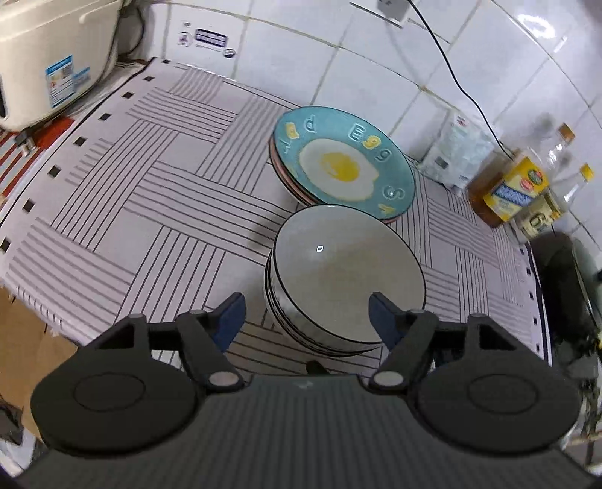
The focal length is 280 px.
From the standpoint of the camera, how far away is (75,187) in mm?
242

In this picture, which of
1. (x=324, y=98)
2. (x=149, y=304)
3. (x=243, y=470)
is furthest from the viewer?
(x=324, y=98)

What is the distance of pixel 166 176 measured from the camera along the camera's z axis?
294mm

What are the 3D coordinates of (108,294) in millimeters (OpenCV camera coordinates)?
(-185, 55, 211)

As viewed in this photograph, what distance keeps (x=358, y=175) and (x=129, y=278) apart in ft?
0.980

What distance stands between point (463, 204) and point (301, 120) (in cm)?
34.2

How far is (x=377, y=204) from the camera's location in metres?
0.344

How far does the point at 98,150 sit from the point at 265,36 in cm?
30.1

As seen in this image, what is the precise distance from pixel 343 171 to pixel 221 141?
0.549ft

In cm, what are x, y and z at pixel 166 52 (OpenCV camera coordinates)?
(-25.6, -33.6, 38.7)

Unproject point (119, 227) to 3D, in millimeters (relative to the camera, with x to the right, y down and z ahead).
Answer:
(-194, -8, 245)

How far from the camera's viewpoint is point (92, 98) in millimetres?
309

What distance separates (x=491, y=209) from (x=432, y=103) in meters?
0.230

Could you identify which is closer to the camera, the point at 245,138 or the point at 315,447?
the point at 315,447

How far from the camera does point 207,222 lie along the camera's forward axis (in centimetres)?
28.4

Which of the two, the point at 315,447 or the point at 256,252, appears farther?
the point at 256,252

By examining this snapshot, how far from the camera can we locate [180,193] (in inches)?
11.39

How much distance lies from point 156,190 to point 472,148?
0.475 metres

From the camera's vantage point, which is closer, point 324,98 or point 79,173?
point 79,173

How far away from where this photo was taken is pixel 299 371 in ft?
0.779

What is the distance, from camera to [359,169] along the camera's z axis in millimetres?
373

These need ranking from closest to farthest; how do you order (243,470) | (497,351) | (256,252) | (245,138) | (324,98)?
(243,470), (497,351), (256,252), (245,138), (324,98)

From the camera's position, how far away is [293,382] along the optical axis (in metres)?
0.059
